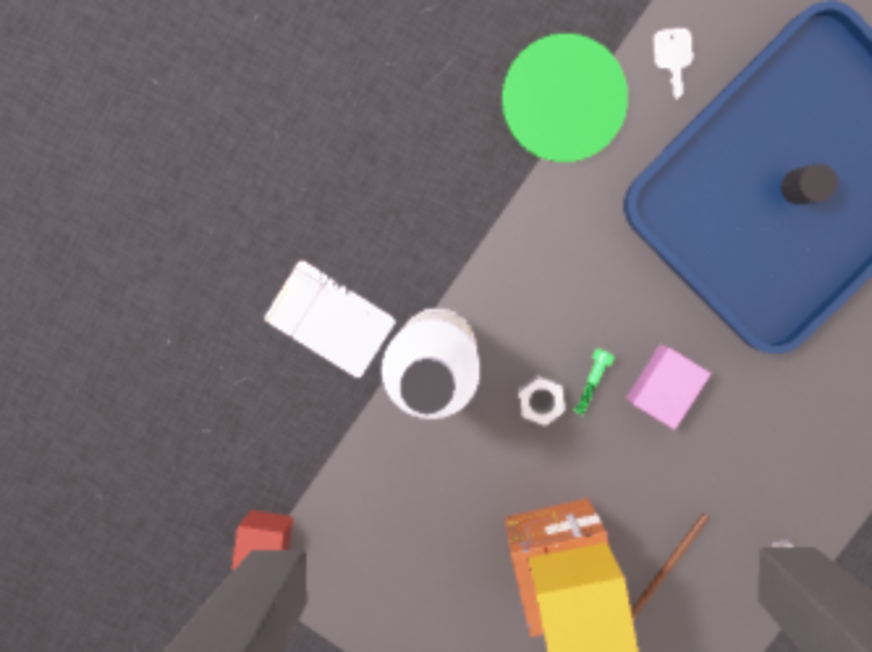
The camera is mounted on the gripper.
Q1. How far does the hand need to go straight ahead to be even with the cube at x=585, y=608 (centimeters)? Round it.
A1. 31

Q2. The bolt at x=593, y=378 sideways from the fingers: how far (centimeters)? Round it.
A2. 8 right

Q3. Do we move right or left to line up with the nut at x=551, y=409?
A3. right

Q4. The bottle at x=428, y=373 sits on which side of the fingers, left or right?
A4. left

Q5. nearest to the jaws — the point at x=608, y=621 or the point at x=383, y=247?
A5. point at x=608, y=621

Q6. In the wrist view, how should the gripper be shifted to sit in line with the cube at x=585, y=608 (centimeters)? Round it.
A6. 6 right / 16 down

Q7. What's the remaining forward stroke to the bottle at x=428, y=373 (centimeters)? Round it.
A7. 26

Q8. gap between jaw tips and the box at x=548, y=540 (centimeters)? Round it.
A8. 40

